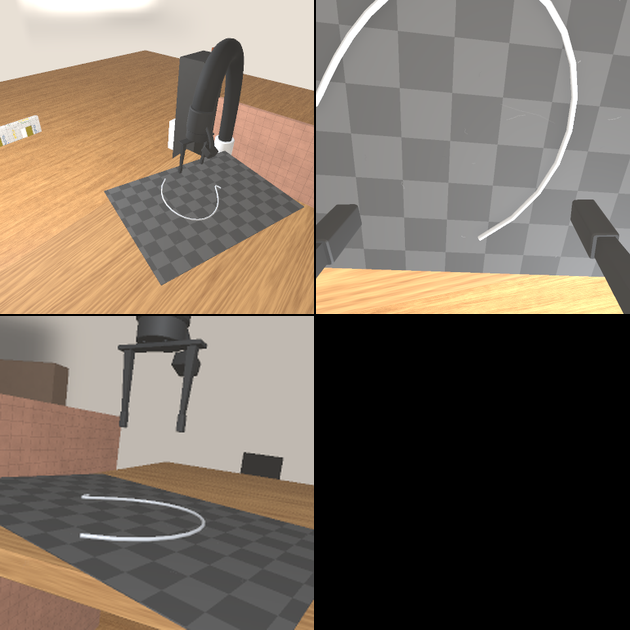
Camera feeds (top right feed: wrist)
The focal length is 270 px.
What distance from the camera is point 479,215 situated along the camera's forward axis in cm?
26.8

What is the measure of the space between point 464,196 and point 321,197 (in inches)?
5.24

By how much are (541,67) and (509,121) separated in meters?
0.05

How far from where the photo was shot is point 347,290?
0.31 metres

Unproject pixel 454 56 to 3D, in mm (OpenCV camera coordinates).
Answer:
(-14, -77, 210)

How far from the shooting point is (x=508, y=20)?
19.9 centimetres

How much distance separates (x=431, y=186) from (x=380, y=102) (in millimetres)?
86

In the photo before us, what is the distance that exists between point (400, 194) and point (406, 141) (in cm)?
5.4

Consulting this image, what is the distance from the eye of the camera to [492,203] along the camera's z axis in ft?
0.86

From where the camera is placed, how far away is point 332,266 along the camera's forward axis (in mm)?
296

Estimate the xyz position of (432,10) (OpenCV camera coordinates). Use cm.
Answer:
(-2.9, -10.6, 19.8)

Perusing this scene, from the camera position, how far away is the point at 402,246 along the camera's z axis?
284 mm

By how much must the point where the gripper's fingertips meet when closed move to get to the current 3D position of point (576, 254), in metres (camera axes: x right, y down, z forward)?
(0.115, 0.083, 0.177)

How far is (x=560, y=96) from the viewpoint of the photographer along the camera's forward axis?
22.0 centimetres

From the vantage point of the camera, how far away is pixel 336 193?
0.26m

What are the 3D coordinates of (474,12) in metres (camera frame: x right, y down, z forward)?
(0.001, -0.106, 0.197)

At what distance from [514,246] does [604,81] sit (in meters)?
0.18

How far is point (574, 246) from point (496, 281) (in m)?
0.10

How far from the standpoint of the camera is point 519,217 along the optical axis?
0.884 feet
